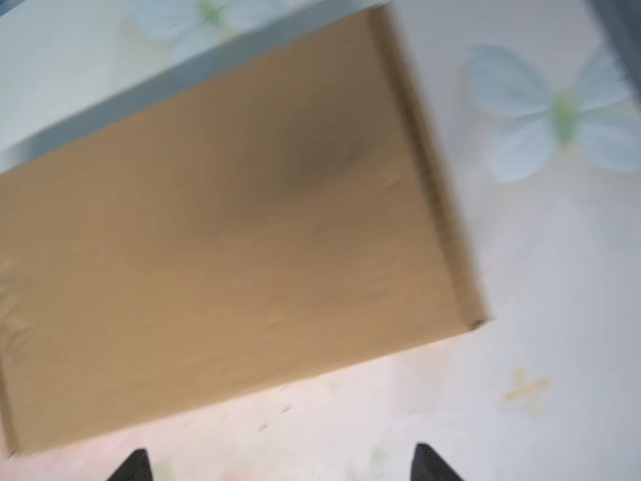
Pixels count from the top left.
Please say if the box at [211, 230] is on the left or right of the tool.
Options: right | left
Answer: left
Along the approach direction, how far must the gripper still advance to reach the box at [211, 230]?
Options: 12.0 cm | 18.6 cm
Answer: 12.0 cm
